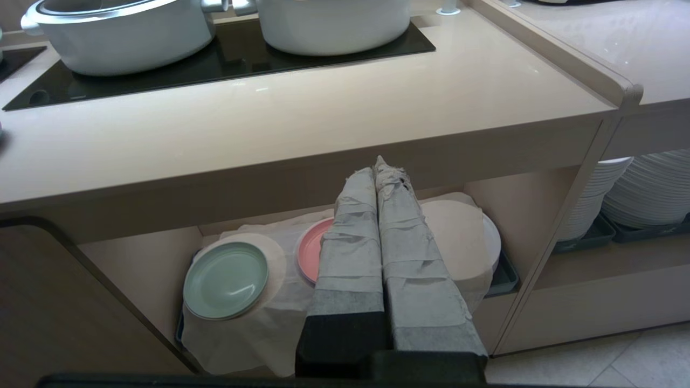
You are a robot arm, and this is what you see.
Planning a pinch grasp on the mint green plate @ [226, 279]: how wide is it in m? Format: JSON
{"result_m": 0.186}

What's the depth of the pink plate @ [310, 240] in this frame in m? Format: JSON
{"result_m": 0.840}

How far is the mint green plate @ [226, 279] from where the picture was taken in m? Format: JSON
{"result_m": 0.785}

